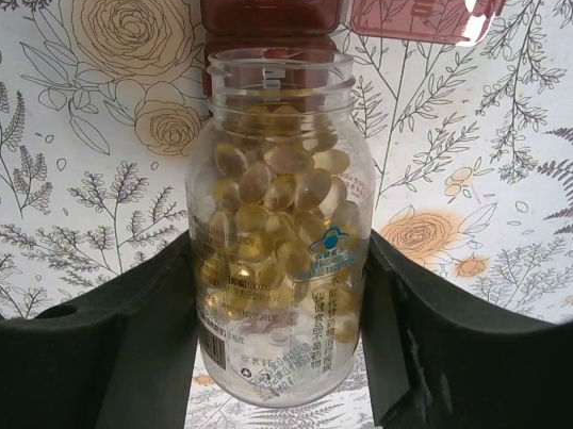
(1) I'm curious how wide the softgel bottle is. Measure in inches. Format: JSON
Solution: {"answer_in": 1.9}
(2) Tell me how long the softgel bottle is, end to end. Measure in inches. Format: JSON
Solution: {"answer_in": 3.8}
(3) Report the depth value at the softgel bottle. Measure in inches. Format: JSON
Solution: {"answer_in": 3.9}
